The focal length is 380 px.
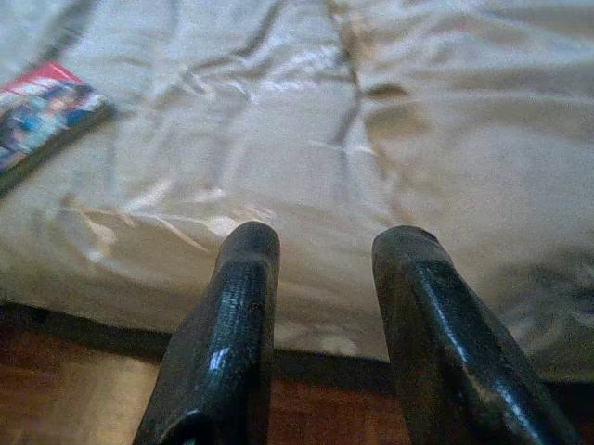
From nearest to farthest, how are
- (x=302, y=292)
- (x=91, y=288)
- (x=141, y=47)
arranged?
(x=302, y=292) → (x=91, y=288) → (x=141, y=47)

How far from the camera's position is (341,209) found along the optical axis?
1.235 feet

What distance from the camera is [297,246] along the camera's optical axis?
0.371 meters

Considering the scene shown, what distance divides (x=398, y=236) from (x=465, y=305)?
3.1 cm

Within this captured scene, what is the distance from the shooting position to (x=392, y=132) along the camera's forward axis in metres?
0.326

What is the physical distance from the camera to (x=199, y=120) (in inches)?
17.85

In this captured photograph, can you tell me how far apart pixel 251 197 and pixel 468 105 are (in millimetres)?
218

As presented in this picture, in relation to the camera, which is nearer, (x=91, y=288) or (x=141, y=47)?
(x=91, y=288)

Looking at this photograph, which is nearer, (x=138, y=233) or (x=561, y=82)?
(x=561, y=82)

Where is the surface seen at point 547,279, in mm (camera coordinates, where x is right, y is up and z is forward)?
(165, -38, 250)

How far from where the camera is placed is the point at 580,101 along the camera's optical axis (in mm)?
270

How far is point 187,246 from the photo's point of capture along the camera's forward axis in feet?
1.266

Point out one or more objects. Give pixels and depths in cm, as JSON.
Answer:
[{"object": "book", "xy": [42, 110], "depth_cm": 46.4}]

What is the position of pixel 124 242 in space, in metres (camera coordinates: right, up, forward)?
(-0.190, -0.021, 0.401)

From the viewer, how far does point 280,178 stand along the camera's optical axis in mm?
399

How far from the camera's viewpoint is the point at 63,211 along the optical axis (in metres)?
0.416

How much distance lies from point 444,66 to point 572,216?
6.18 inches

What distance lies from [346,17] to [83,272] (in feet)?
1.391
